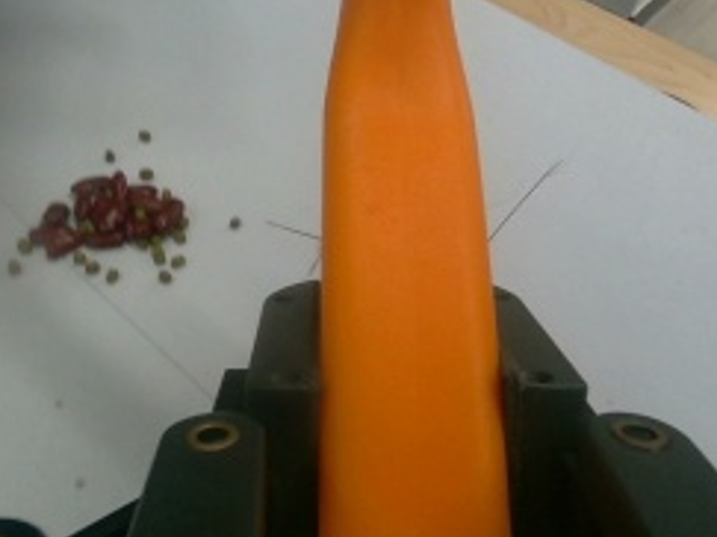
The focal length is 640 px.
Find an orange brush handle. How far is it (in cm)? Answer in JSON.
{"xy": [414, 482], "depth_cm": 7.5}
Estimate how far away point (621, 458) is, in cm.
6.7
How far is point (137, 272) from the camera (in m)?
0.24
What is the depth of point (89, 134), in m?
0.28
